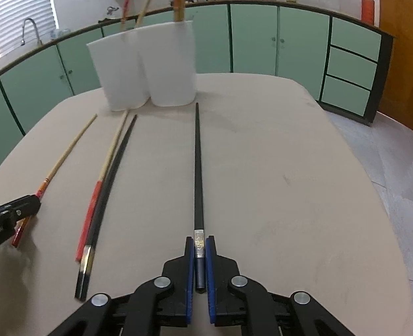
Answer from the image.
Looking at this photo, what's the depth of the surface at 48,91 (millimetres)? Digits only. 1053
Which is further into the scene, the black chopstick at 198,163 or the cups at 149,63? cups
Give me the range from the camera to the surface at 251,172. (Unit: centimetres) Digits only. 17.1
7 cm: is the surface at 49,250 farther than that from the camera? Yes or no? Yes
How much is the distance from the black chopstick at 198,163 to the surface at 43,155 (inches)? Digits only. 9.5
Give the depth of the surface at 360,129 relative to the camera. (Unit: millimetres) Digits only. 1171
